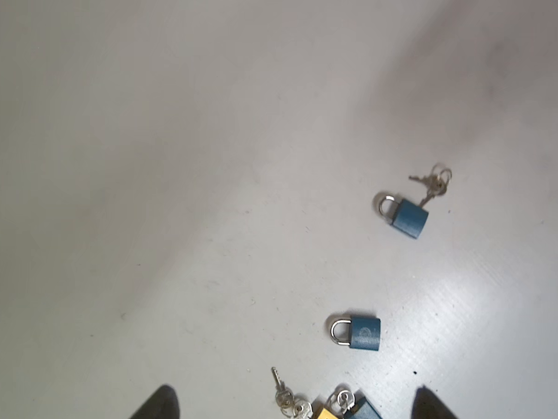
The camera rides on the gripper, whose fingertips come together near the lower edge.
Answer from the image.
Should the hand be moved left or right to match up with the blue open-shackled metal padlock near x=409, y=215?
Right.
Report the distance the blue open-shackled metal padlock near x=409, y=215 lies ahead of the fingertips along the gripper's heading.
About 176 millimeters.
